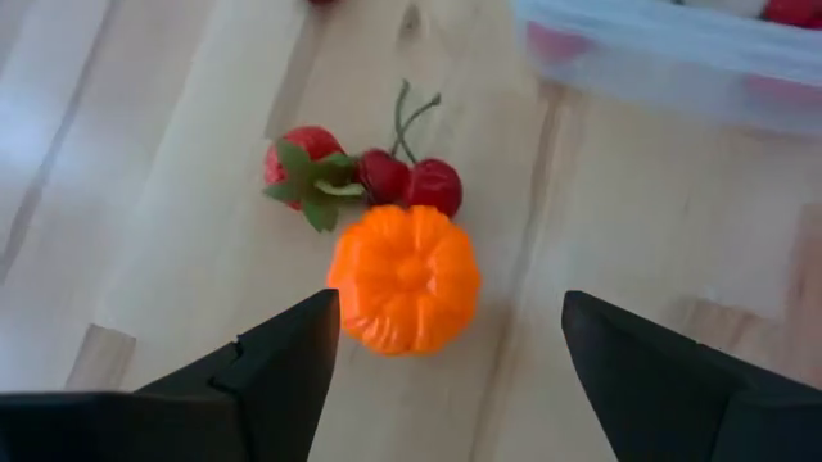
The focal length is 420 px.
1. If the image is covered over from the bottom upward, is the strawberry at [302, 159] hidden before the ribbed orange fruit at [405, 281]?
no
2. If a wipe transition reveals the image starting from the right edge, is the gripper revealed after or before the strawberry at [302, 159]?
before
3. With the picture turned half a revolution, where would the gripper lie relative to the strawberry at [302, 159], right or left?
left
